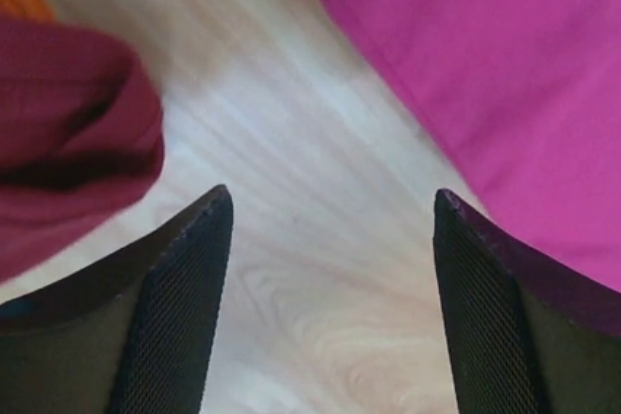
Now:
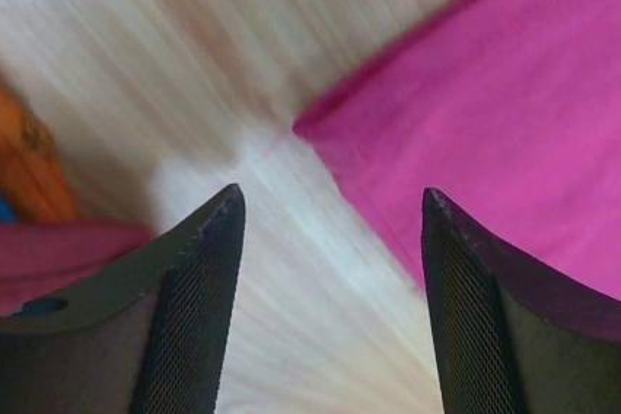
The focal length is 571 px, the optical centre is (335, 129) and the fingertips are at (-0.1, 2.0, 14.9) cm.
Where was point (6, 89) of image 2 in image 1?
out of view
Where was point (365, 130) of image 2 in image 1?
out of view
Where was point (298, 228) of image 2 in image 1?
[290, 62]
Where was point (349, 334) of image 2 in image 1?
[359, 189]
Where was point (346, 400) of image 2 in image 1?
[365, 265]
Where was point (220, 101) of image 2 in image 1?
out of view
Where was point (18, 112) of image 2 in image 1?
out of view
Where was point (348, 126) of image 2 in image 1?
out of view
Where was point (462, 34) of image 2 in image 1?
out of view
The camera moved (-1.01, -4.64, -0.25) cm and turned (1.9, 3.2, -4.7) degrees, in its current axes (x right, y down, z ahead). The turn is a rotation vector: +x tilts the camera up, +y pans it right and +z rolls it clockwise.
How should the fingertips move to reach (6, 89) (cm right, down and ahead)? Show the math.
In image 1: out of view, so can't triangulate
Depth ≈ 13.4 cm
Right of the camera = (x − centre x) × depth / focal length = (6 − 335) × 13.4 / 571 = -7.7 cm
Down from the camera = (y − centre y) × depth / focal length = (89 − 129) × 13.4 / 571 = -0.9 cm
From the fingertips = (right, down, depth) − fingertips = (-7.7, -0.9, 13.4) − (-0.1, 2.0, 14.9) = (-7.6, -2.9, -1.5) cm
Between the fingers? no
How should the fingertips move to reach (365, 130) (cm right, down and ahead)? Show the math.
In image 1: out of view, so can't triangulate
Depth ≈ 16.4 cm
Right of the camera = (x − centre x) × depth / focal length = (365 − 335) × 16.4 / 571 = 0.9 cm
Down from the camera = (y − centre y) × depth / focal length = (130 − 129) × 16.4 / 571 = 0.0 cm
From the fingertips = (right, down, depth) − fingertips = (0.9, 0.0, 16.4) − (-0.1, 2.0, 14.9) = (1.0, -2.0, 1.5) cm
Between the fingers? no
